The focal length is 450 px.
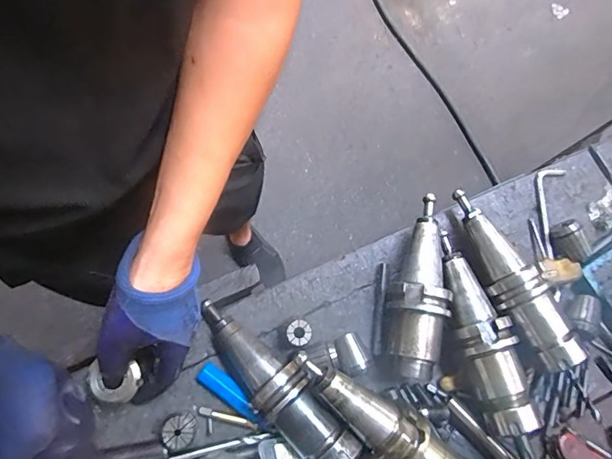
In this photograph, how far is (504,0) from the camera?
4.931 ft

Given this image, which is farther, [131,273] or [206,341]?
[206,341]

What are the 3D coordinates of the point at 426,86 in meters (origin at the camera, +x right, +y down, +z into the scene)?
(0.374, -0.446, 1.416)

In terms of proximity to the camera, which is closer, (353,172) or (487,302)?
(487,302)

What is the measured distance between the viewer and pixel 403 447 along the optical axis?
37.6 cm

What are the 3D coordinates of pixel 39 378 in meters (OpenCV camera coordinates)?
(-0.208, 0.116, 0.344)

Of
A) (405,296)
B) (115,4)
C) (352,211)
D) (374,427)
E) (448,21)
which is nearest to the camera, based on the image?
(115,4)

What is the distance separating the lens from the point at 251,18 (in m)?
0.305

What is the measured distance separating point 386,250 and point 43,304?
1078mm

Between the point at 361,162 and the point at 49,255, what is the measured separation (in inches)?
40.79

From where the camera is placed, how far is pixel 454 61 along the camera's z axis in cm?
145.1

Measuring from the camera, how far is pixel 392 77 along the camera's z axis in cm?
143.0

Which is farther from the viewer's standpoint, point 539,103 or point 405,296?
point 539,103

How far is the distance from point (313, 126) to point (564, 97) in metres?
0.793

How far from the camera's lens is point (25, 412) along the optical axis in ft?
1.066

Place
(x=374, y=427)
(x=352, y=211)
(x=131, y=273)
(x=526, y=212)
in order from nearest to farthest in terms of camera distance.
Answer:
(x=131, y=273)
(x=374, y=427)
(x=526, y=212)
(x=352, y=211)

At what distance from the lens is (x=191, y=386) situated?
443 mm

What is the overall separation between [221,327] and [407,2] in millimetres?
1417

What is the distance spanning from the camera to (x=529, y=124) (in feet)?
4.588

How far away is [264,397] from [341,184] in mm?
992

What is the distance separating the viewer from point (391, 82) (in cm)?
142.6

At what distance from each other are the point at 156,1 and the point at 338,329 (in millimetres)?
340

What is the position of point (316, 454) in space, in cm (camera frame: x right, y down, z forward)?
(0.9, 19.7, 39.5)
